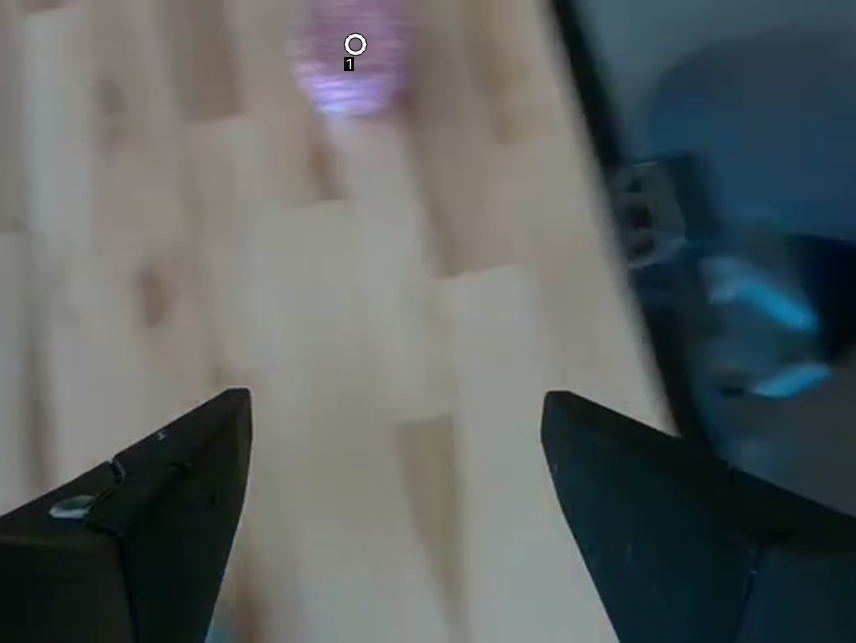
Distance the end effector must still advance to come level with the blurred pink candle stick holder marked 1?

263 millimeters

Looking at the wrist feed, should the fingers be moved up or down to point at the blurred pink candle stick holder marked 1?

up

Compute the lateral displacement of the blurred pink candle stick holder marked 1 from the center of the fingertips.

6 millimeters left

